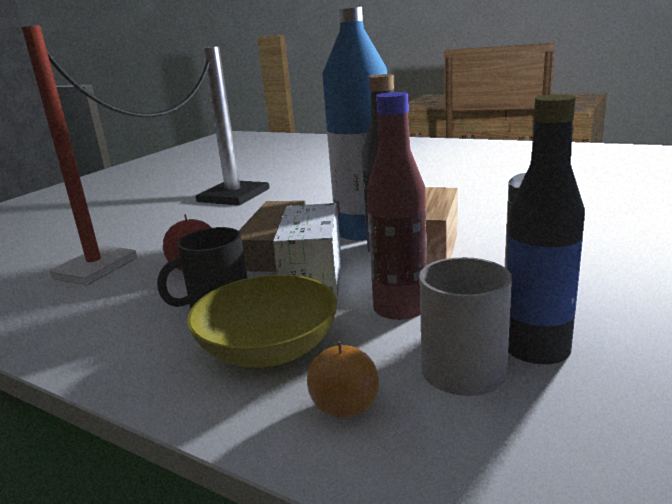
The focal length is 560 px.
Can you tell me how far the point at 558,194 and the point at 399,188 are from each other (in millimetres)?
150

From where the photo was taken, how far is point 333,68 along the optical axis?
0.74m

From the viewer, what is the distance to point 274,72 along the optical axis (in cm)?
242.2

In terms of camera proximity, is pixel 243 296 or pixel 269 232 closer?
pixel 243 296

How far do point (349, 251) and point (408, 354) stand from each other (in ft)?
0.88

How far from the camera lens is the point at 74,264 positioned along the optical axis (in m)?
0.78

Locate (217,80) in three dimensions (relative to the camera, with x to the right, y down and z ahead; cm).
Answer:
(-20.9, -30.2, 98.2)

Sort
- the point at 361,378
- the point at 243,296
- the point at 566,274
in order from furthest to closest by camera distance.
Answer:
the point at 243,296 → the point at 566,274 → the point at 361,378

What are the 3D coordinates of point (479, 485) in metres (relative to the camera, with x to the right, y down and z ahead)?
(0.099, 0.161, 0.390)

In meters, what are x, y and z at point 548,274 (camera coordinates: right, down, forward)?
(0.178, 0.019, 0.477)

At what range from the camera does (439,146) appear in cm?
131.3

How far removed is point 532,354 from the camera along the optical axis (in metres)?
0.51

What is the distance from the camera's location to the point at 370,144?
0.71 meters

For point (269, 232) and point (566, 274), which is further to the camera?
point (269, 232)

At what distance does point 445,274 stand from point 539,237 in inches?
3.46

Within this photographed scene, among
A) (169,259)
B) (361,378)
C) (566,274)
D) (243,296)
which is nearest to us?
(361,378)

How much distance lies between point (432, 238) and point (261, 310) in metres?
0.23

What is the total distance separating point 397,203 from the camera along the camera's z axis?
0.55 m

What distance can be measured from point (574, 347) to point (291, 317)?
0.28 metres

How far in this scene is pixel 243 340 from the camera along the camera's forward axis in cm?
58.0

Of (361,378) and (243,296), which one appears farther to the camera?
(243,296)

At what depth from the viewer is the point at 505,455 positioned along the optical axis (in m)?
0.41

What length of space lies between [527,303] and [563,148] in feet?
0.44
